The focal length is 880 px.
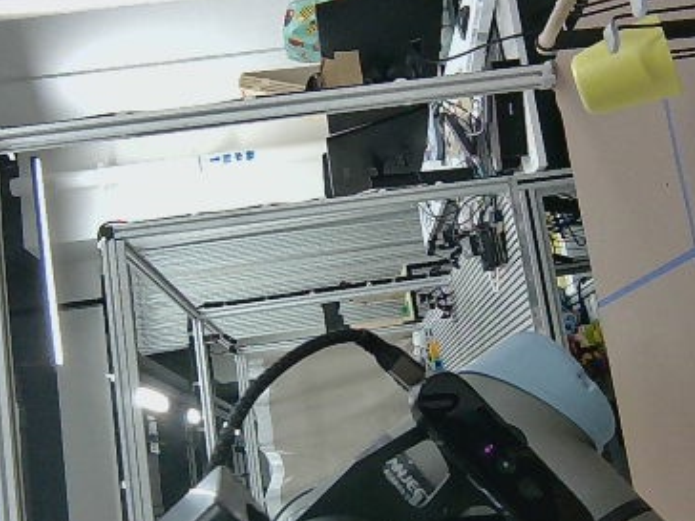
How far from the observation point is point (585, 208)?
54.11 inches

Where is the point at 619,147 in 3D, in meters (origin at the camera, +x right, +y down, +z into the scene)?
(0.368, -0.152, 1.183)

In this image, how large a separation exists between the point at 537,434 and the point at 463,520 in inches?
4.08

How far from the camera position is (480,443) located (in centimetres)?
36.4

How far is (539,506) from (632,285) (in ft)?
2.956

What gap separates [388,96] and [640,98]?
68.2cm

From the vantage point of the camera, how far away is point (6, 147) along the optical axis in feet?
4.644

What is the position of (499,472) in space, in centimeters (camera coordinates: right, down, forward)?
(6.3, 8.9, 36.1)

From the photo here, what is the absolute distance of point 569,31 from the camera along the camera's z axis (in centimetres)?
84.7

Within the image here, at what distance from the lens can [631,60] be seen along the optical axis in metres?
0.770

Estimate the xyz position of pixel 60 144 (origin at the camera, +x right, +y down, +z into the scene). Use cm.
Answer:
(-45.8, -18.5, 144.6)

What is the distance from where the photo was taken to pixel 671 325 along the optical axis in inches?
42.74

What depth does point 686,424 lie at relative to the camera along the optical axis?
1.078 m

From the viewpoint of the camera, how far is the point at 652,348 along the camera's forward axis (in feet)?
3.826

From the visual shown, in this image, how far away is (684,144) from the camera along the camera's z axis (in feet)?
3.209
